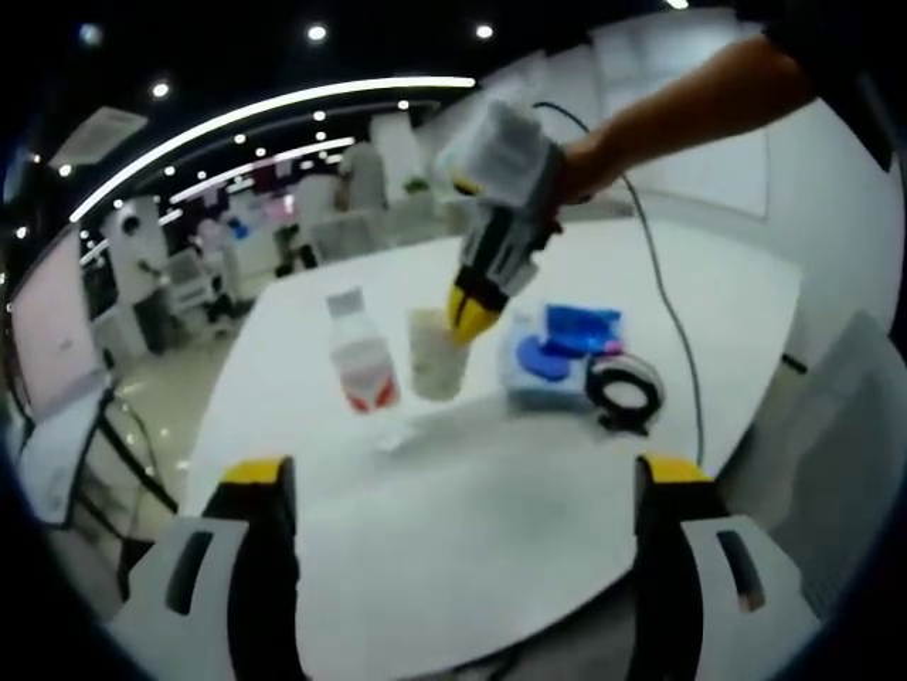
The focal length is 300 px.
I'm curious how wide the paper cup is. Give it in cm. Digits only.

5.5

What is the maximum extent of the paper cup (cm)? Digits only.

9.4

